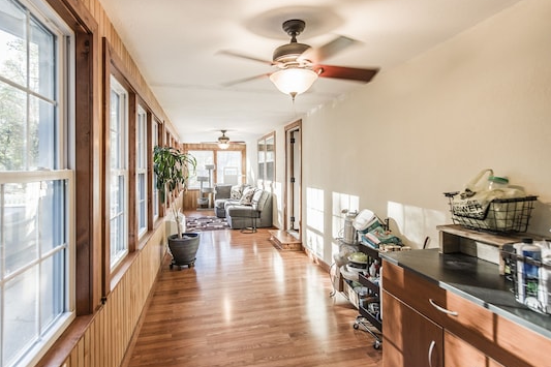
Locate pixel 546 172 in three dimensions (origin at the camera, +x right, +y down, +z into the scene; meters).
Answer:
(1.42, -0.06, 1.62)

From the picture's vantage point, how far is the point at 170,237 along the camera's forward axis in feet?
14.2

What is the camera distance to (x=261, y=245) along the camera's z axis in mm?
5616

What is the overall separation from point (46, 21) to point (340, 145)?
125 inches

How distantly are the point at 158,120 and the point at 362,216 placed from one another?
117 inches

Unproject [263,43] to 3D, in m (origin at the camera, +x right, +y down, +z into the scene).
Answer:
(-0.10, -1.04, 2.15)

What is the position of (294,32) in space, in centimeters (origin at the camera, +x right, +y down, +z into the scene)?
(12, -98, 188)

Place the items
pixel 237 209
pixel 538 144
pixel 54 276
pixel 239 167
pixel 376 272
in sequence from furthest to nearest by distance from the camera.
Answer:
1. pixel 239 167
2. pixel 237 209
3. pixel 376 272
4. pixel 538 144
5. pixel 54 276

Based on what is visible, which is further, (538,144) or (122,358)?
(122,358)

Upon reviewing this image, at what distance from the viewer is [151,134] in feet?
11.4

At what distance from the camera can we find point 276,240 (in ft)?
18.7

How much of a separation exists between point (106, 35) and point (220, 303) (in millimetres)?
2693

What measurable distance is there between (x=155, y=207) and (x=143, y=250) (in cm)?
134

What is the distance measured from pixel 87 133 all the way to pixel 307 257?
4.08 m

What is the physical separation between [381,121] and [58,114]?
2.64m

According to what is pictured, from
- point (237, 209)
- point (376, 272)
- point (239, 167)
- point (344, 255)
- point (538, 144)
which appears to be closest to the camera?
point (538, 144)

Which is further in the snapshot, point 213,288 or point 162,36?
point 213,288

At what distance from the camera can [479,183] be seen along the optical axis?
6.30 ft

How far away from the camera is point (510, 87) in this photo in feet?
5.84

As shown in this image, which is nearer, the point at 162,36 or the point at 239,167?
the point at 162,36

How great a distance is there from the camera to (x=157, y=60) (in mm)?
2474

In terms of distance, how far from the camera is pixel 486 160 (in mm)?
1938

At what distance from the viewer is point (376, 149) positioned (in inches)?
120
